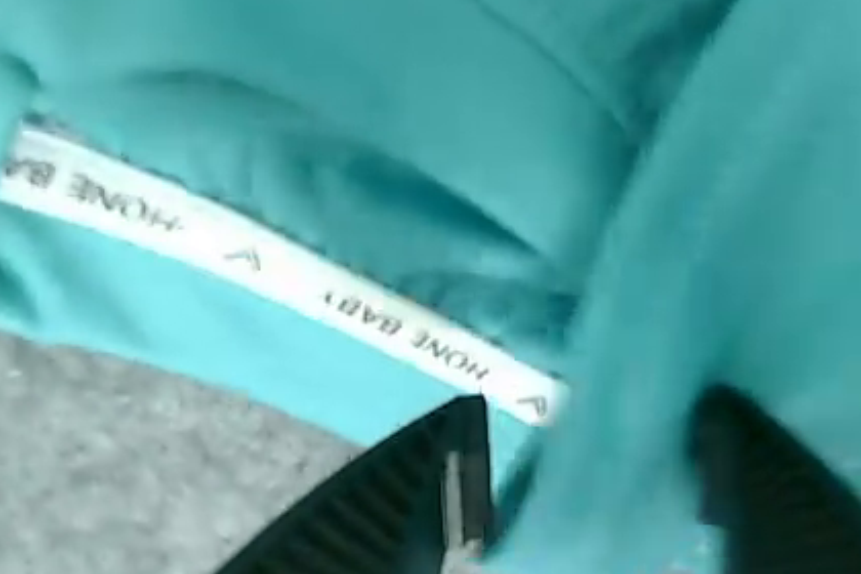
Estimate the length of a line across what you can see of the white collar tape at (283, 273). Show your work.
True span ≈ 7.8 cm
Opposite edges: (6, 158), (563, 393)
Apparent span = √((563 - 6)² + (393 - 158)²) = 605 px
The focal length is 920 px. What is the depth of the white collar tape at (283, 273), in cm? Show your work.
Distance from the camera = focal length · true span / apparent span = 920 · 7.8 / 605 = 11.9 cm
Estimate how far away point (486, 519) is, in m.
0.121
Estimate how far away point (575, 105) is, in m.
0.119
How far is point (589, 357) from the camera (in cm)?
12.8
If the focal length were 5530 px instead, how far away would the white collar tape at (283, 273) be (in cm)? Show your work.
Distance from the camera = focal length · true span / apparent span = 5530 · 7.8 / 605 = 71.3 cm
